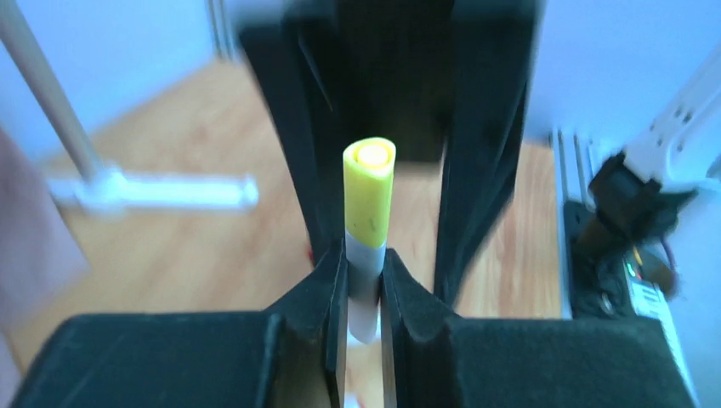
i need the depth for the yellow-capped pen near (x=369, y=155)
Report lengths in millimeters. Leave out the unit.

85

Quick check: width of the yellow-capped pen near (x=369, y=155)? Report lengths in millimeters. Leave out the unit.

12

